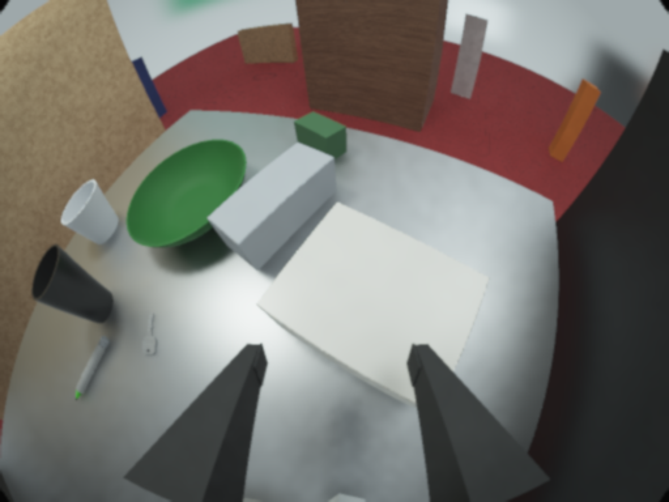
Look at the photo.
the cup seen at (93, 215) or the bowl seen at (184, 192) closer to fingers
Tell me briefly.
My pick is the bowl.
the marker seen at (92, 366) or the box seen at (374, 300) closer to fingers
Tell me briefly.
My pick is the box.
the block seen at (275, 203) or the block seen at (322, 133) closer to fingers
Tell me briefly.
My pick is the block seen at (275, 203).
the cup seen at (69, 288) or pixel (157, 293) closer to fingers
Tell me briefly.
My pick is pixel (157, 293).
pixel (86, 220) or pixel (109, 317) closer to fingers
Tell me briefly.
My pick is pixel (109, 317).
